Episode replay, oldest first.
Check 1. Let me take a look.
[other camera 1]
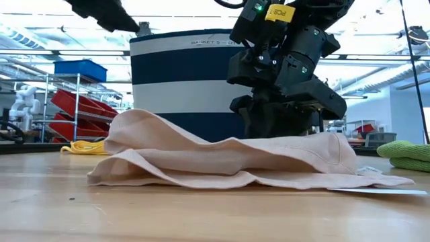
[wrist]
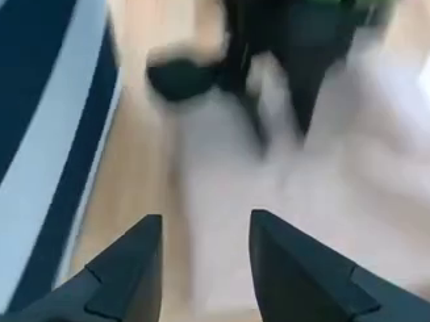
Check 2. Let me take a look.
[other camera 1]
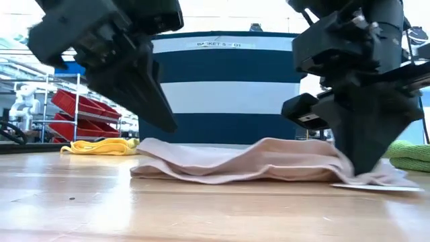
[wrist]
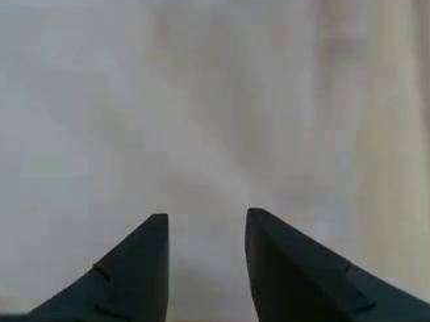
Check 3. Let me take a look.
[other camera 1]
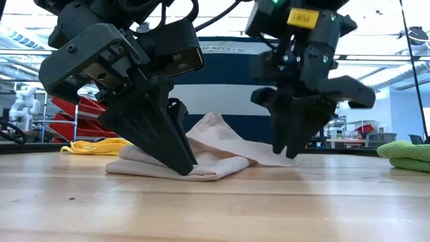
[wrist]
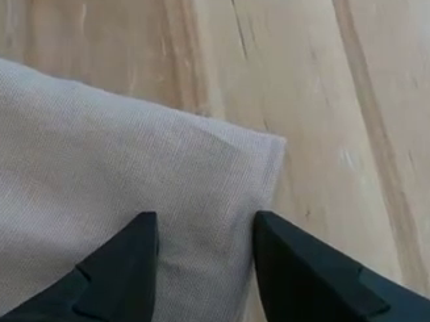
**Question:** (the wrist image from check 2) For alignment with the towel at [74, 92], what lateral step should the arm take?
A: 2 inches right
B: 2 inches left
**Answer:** B

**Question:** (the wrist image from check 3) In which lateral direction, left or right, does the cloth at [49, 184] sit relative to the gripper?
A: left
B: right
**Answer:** A

